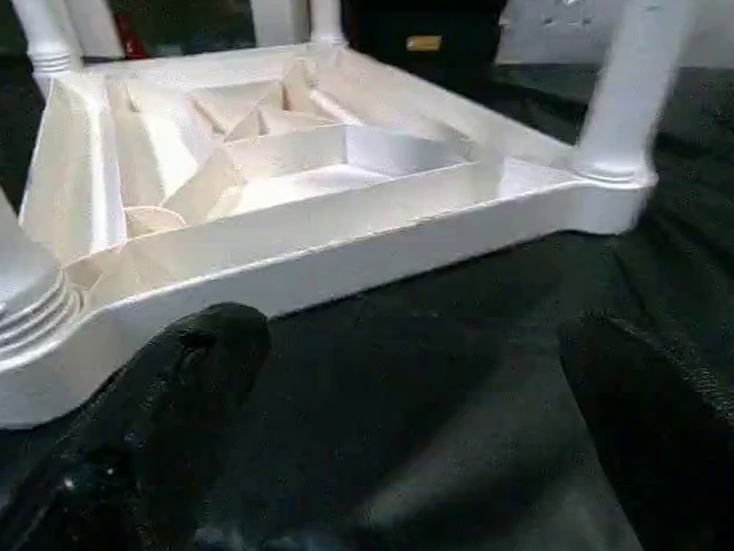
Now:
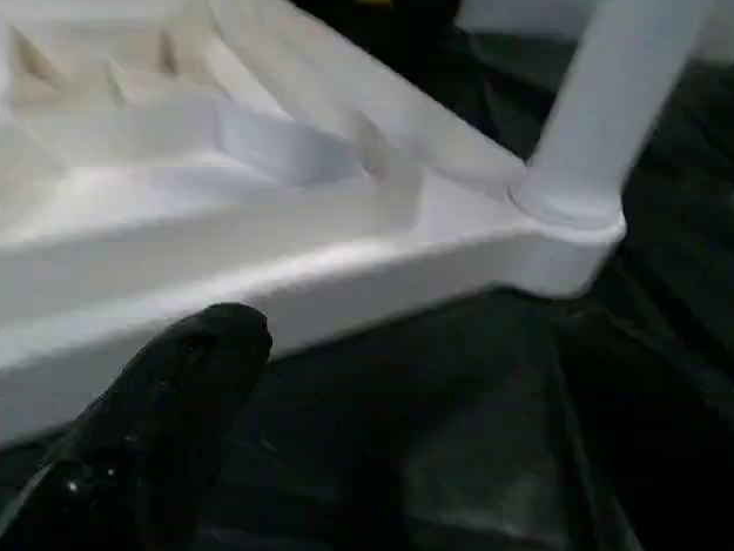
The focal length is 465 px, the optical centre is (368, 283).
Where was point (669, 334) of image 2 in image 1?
[690, 248]
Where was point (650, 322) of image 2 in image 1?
[675, 243]
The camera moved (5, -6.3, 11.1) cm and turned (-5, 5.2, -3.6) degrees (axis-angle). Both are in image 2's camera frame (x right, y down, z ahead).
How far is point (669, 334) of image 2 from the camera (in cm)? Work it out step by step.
Same point in image 1: (690, 248)
Lens distortion: small
Without the rotation = (690, 248) rotated by (5, -5.2, 3.6) degrees = (636, 228)
Disparity in y = 228 - 334 = -106 px
Pixels from centre = 228 - 283 = -55 px
Depth = (focal length * move down - pixels from centre * move ahead) / disparity = (465 * (-6.3) - (-55) * 11.1) / (-106) = (-2929.5 - (-610.5)) / (-106) = -2319 / (-106) = 21.9 cm
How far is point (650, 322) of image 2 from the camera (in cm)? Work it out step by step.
Same point in image 1: (675, 243)
Lens distortion: small
Without the rotation = (675, 243) rotated by (5, -5.2, 3.6) degrees = (623, 222)
Disparity in y = 222 - 322 = -100 px
Pixels from centre = 222 - 283 = -61 px
Depth = (focal length * move down - pixels from centre * move ahead) / disparity = (465 * (-6.3) - (-61) * 11.1) / (-100) = (-2929.5 - (-677.1)) / (-100) = -2252.4 / (-100) = 22.5 cm
